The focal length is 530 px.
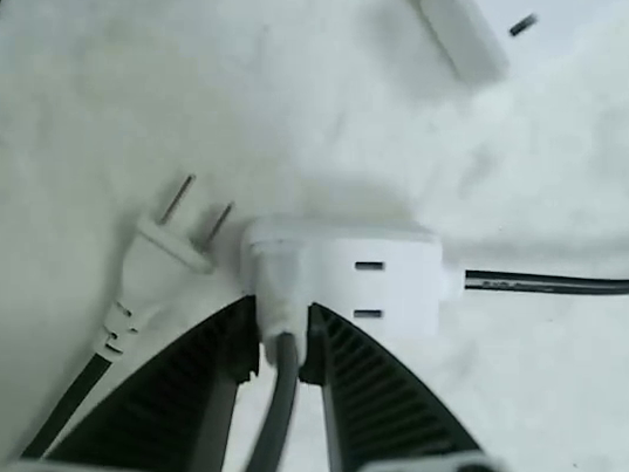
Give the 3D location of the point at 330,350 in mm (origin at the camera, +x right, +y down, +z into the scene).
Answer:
(3, 25, 114)

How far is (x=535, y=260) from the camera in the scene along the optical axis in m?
0.154

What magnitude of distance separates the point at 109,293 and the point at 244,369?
0.180ft

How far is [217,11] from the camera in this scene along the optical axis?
141 mm

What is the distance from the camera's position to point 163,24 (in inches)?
5.56

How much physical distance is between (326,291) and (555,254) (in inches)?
2.63

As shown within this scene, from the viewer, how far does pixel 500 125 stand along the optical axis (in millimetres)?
149

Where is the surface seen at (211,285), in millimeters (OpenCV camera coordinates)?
(-29, 14, 151)

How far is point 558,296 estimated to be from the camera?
6.13 inches

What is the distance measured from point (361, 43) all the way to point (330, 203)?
44 mm

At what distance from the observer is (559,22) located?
130 mm

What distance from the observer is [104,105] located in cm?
14.3

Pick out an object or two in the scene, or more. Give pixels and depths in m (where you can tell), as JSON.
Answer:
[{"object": "thick dark cord", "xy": [274, 431]}, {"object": "white socket block", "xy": [385, 284], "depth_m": 0.141}]

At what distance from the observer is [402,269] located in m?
0.141

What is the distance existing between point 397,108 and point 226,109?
47 millimetres
